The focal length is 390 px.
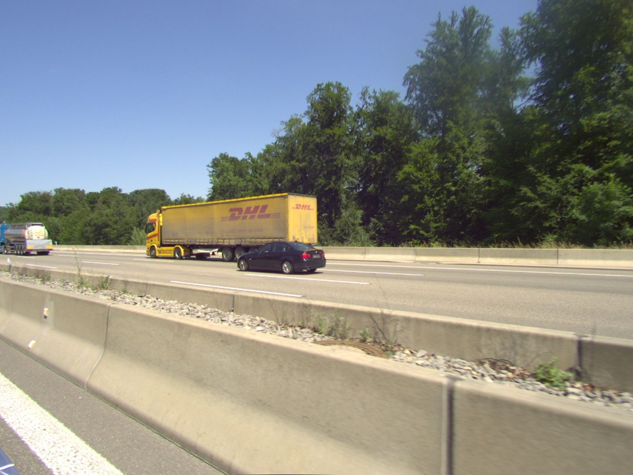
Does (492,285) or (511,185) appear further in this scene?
(511,185)

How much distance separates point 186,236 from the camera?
2828cm

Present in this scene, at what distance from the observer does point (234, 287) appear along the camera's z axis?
41.1 ft

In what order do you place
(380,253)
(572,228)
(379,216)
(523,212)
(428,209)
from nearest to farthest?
1. (380,253)
2. (572,228)
3. (523,212)
4. (428,209)
5. (379,216)

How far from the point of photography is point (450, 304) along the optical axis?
30.1ft

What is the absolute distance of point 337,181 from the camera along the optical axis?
2282 inches

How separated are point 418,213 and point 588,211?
884 inches

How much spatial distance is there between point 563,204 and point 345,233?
23225mm

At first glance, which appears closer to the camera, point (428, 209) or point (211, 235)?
point (211, 235)

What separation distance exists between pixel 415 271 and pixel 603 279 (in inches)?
268

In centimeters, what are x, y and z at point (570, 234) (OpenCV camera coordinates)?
(2083, -22, 3421)

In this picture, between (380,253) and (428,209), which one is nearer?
(380,253)

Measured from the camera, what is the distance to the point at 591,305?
9.02 meters

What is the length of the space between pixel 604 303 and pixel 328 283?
728 centimetres

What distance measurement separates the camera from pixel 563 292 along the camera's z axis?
35.9 ft

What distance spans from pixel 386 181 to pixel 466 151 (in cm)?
1711

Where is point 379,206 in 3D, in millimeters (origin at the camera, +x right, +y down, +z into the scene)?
(9428, -4553, 60445)

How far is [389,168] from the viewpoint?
66632 millimetres

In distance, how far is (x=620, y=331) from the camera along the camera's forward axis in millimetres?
6580

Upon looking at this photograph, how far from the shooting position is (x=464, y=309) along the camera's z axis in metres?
8.46

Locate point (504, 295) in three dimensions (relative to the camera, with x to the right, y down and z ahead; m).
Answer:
(4.72, 1.42, 10.36)

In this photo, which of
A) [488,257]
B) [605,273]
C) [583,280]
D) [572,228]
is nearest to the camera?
[583,280]

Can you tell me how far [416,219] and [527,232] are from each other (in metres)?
15.9
